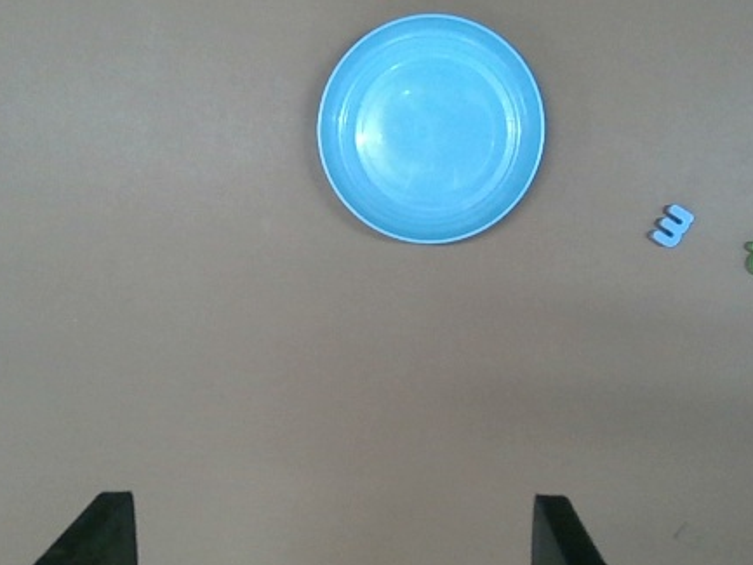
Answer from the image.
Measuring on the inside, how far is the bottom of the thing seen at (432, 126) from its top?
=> 16 mm.
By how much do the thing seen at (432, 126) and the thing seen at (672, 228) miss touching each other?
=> 126 mm.
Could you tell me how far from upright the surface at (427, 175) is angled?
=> 88°.
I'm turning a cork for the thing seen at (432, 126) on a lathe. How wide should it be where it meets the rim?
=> 185 mm.
